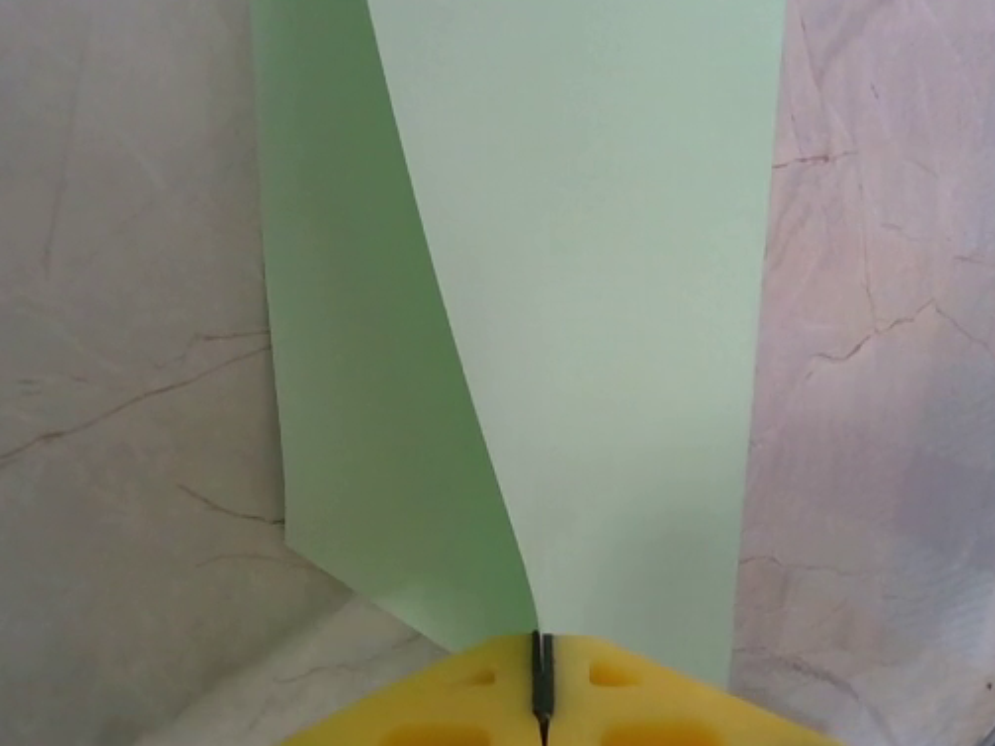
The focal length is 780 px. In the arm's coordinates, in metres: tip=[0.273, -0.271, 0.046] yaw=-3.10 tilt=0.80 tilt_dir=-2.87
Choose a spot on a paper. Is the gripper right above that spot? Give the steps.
Paper: at (582, 60)
Where the gripper would land: (435, 609)
Gap right in the image ≈ 0.035 m
Gap up in the image ≈ 0.074 m
Image right, in the arm's axes = (cos(yaw), sin(yaw)) = (cos(-3.10), sin(-3.10)) = (-0.999, -0.042)
Image up, in the arm's axes = (-sin(yaw), cos(yaw)) = (0.042, -0.999)
Move = gap right × image right + gap up × image up = 0.035 × (-0.999, -0.042) + 0.074 × (0.042, -0.999) = (-0.032, -0.075) m
Goal = tip + move = (0.273, -0.271) + (-0.032, -0.075) = (0.241, -0.346) m
Distance to move = √((-0.032)² + (-0.075)²) = 0.082 m
Lined up (within 0.02 m)? 0.082 ≥ 0.02, so no
